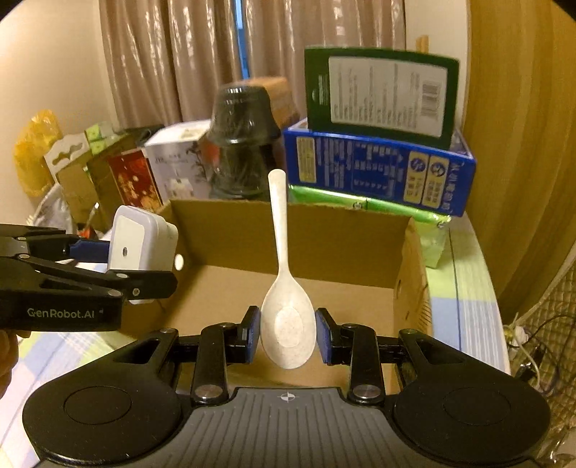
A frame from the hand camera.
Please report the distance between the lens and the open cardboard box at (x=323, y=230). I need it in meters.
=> roughly 0.328m
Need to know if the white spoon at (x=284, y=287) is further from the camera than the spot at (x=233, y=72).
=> no
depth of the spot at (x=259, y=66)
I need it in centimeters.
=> roughly 113.4cm
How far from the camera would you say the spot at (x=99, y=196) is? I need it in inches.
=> roughly 38.2in
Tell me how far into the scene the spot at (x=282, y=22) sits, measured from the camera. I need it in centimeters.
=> roughly 96.9cm
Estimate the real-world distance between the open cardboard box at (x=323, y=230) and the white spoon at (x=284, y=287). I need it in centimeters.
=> roughly 20.2cm
